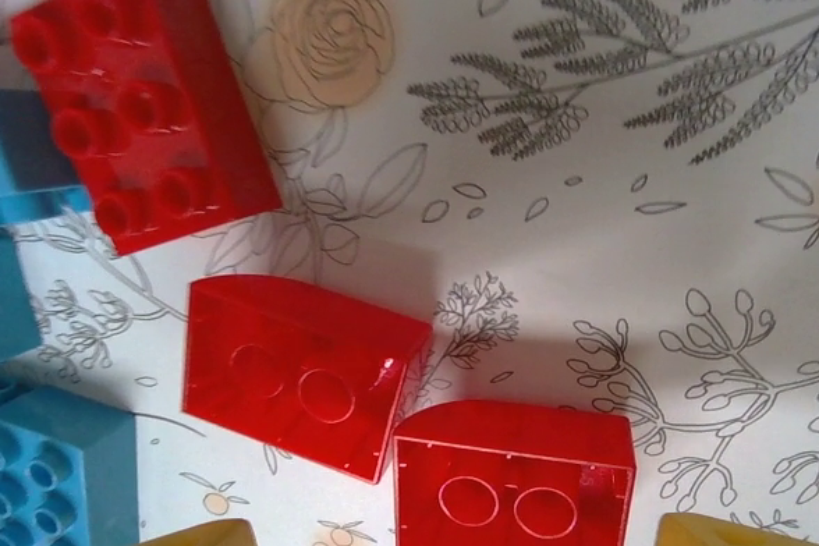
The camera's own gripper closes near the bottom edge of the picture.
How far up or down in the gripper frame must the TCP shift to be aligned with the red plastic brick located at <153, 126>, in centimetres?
up: 6.4 centimetres

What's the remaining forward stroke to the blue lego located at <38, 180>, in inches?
1.6 inches

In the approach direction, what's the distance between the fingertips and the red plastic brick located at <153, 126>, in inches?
1.5 inches

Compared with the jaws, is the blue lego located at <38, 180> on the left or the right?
left

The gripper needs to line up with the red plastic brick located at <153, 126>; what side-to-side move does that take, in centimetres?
left: 5.6 centimetres

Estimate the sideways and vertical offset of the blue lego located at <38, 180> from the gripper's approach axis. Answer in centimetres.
left: 8.2 centimetres and up: 5.4 centimetres

